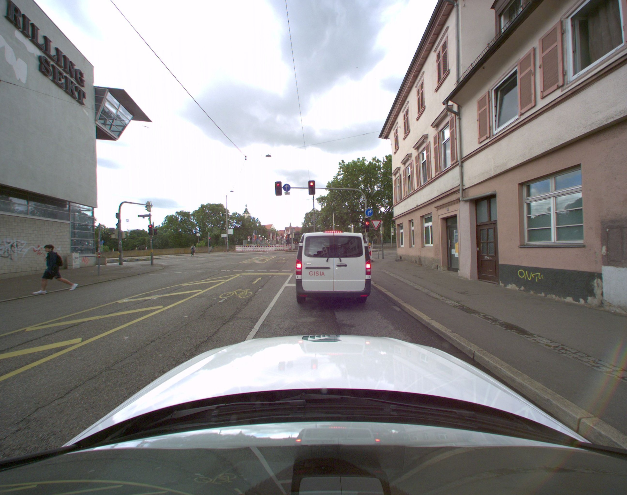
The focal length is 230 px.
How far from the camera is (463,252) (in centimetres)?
951

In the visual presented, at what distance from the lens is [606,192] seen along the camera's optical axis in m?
4.76

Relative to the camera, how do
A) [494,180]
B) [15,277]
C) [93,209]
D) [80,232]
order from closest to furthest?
[494,180]
[15,277]
[80,232]
[93,209]

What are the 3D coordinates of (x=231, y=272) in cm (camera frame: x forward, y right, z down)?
(1258, -461, 139)

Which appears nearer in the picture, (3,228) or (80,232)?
(3,228)

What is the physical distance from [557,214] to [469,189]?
3.32 m

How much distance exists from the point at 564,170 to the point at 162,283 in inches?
531

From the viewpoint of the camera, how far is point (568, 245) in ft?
17.9

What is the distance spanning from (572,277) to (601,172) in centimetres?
229

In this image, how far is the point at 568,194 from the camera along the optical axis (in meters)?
5.69

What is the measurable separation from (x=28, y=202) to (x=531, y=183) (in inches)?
960

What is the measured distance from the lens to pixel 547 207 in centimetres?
618

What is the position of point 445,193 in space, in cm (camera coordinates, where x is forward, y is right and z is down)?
(1056, 576, -235)

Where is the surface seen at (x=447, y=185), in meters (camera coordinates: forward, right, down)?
(10.61, 5.86, -2.71)

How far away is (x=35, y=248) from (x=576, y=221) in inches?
979

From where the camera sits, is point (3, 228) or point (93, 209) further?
point (93, 209)

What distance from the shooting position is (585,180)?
513 cm

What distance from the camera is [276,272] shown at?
12.7m

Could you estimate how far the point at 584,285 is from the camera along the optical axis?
519cm

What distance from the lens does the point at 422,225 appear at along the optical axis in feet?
45.8

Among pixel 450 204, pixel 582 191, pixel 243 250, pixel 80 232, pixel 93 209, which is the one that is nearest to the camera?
pixel 582 191

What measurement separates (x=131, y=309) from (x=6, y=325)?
1983mm

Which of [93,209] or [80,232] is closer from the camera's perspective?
[80,232]
